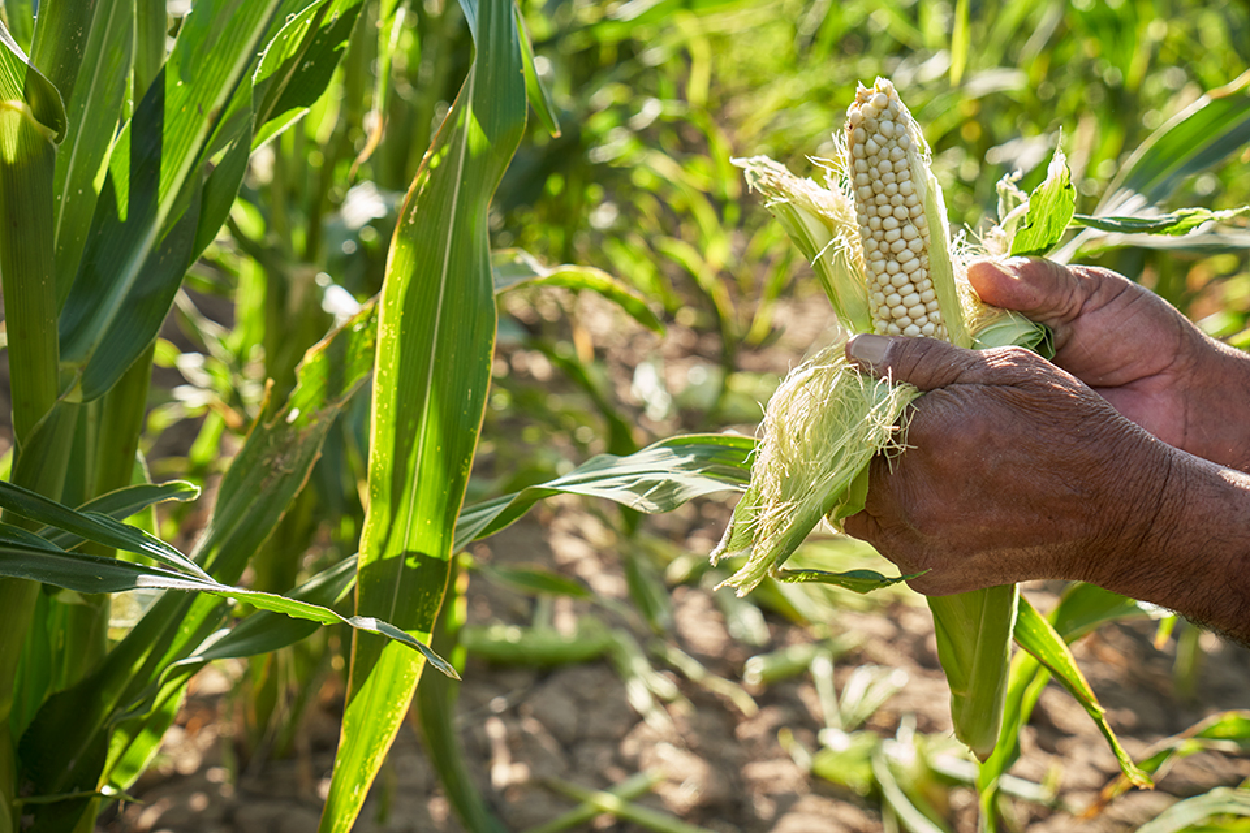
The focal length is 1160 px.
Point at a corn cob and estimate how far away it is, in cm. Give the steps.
Pixel: (860, 406)
Edge pixels: (860, 89), (979, 755)
Size in the image = √((979 - 860)² + (755 - 89)²) = 677 px
Real size ≈ 26.0 cm
Distance from the camera = focal length × real size / size in the image = 1160 × 26.0 / 677 = 44.5 cm
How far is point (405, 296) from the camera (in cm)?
44.0
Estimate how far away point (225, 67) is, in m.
0.445
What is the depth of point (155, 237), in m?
0.441
